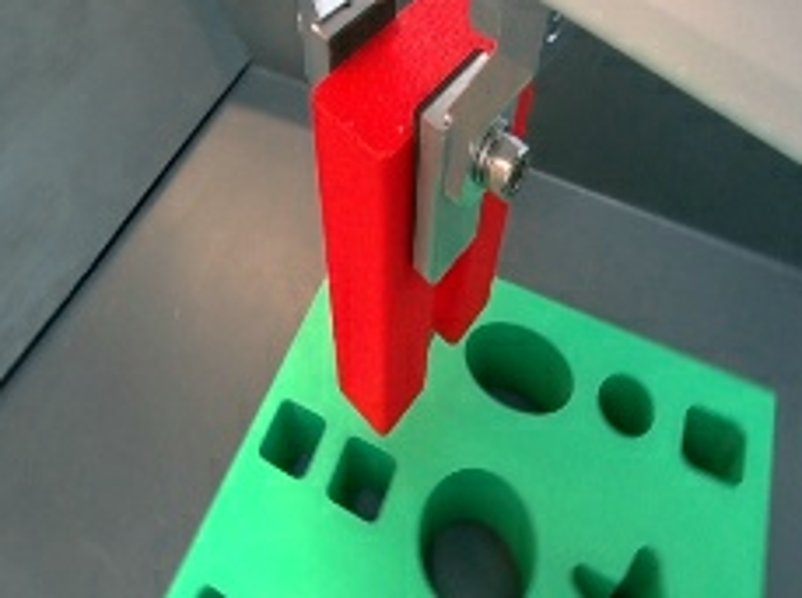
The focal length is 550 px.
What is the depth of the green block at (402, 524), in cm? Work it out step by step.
Actual size ~ 25.0 cm
Edge pixels: (204, 524), (765, 524)
Apparent size = 765 - 204 = 561 px
Depth = focal length * actual size / apparent size = 550 * 25.0 / 561 = 24.5 cm
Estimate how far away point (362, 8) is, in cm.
12.5
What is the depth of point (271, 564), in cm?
24.5
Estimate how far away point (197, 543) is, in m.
0.253
